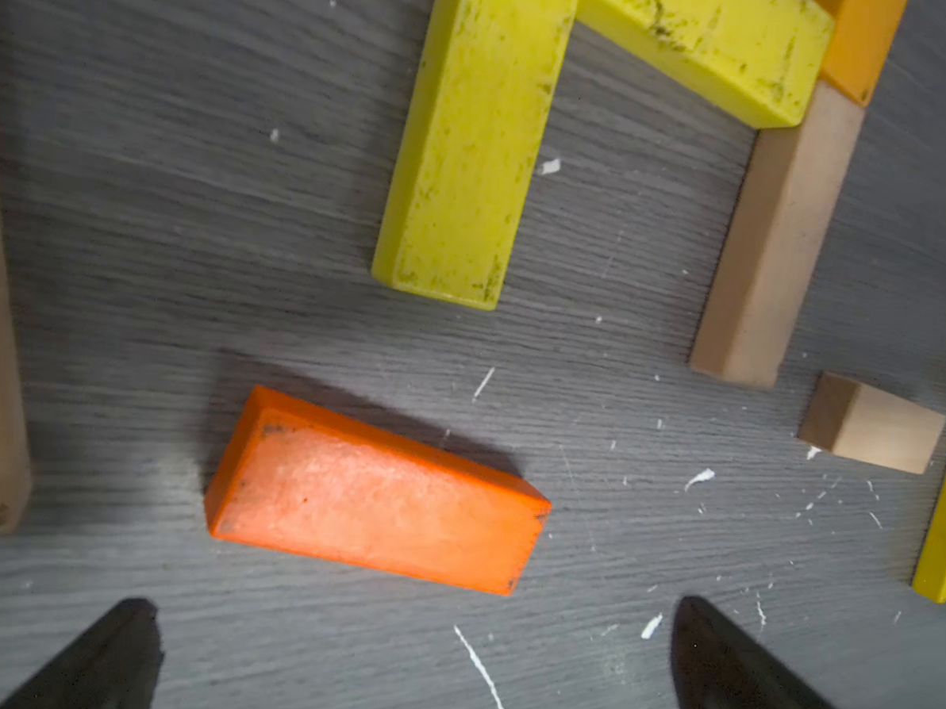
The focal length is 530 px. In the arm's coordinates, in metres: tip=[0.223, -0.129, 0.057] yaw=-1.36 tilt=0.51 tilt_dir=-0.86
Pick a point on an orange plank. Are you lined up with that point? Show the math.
Orange plank: pixel (372, 491)
Spot straight below the gripper: (341, 538)
Error right in the image ≈ 0.008 m
Error up in the image ≈ 0.010 m
Image right, in the arm's axes = (cos(yaw), sin(yaw)) = (cos(-1.36), sin(-1.36)) = (0.209, -0.978)
Image up, in the arm's axes = (-sin(yaw), cos(yaw)) = (0.978, 0.209)
Move = error right * image right + error up * image up = 0.008 * (0.209, -0.978) + 0.010 * (0.978, 0.209) = (0.011, -0.006) m
Goal = tip + move = (0.223, -0.129) + (0.011, -0.006) = (0.234, -0.135) m
Distance to move = sqrt(0.011^2 + (-0.006)^2) = 0.013 m
Lined up (within 0.02 m)? 0.013 < 0.02, so yes
